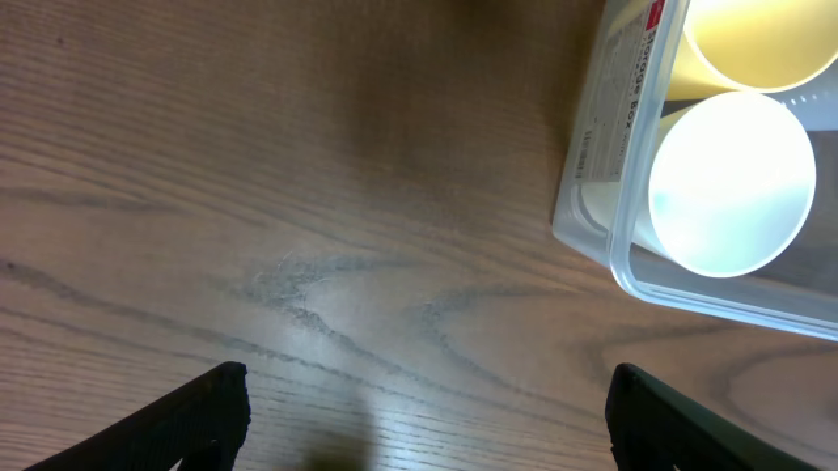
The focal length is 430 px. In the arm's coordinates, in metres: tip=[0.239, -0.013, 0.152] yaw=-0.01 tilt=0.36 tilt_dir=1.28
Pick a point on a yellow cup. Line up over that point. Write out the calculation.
Yellow cup: pixel (757, 46)
Spot straight below the gripper: (392, 265)
Gap right in the image ≈ 0.163 m
Gap up in the image ≈ 0.113 m
Image right, in the arm's axes = (cos(yaw), sin(yaw)) = (cos(-0.01), sin(-0.01)) = (1.000, -0.010)
Image up, in the arm's axes = (-sin(yaw), cos(yaw)) = (0.010, 1.000)
Move = gap right · image right + gap up · image up = 0.163 · (1.000, -0.010) + 0.113 · (0.010, 1.000) = (0.164, 0.111) m
Goal = tip + move = (0.239, -0.013) + (0.164, 0.111) = (0.403, 0.098) m
Length of the move = √(0.164² + 0.111²) = 0.198 m
Lined up already (within 0.02 m)? 0.198 ≥ 0.02, so no
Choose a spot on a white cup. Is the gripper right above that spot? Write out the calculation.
White cup: pixel (728, 194)
Spot straight below the gripper: (392, 265)
Gap right in the image ≈ 0.145 m
Gap up in the image ≈ 0.045 m
Image right, in the arm's axes = (cos(yaw), sin(yaw)) = (cos(-0.01), sin(-0.01)) = (1.000, -0.010)
Image up, in the arm's axes = (-sin(yaw), cos(yaw)) = (0.010, 1.000)
Move = gap right · image right + gap up · image up = 0.145 · (1.000, -0.010) + 0.045 · (0.010, 1.000) = (0.145, 0.044) m
Goal = tip + move = (0.239, -0.013) + (0.145, 0.044) = (0.384, 0.031) m
Length of the move = √(0.145² + 0.044²) = 0.152 m
Lined up (within 0.02 m)? 0.152 ≥ 0.02, so no
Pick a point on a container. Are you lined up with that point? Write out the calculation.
Container: pixel (638, 46)
Spot straight below the gripper: (392, 265)
Gap right in the image ≈ 0.096 m
Gap up in the image ≈ 0.104 m
Image right, in the arm's axes = (cos(yaw), sin(yaw)) = (cos(-0.01), sin(-0.01)) = (1.000, -0.010)
Image up, in the arm's axes = (-sin(yaw), cos(yaw)) = (0.010, 1.000)
Move = gap right · image right + gap up · image up = 0.096 · (1.000, -0.010) + 0.104 · (0.010, 1.000) = (0.097, 0.103) m
Goal = tip + move = (0.239, -0.013) + (0.097, 0.103) = (0.336, 0.090) m
Length of the move = √(0.097² + 0.103²) = 0.141 m
Lined up (within 0.02 m)? 0.141 ≥ 0.02, so no
